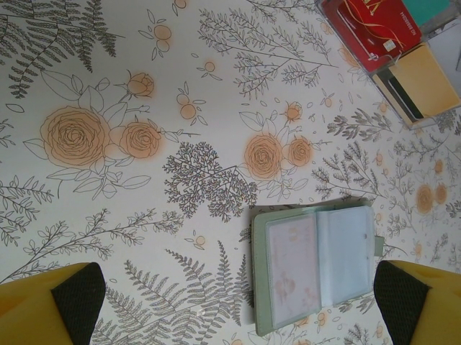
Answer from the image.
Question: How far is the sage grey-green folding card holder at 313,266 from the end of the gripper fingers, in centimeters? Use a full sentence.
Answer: The straight-line distance between the gripper tips and the sage grey-green folding card holder at 313,266 is 19.5 cm.

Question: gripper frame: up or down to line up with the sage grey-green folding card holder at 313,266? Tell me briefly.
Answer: The gripper should go down.

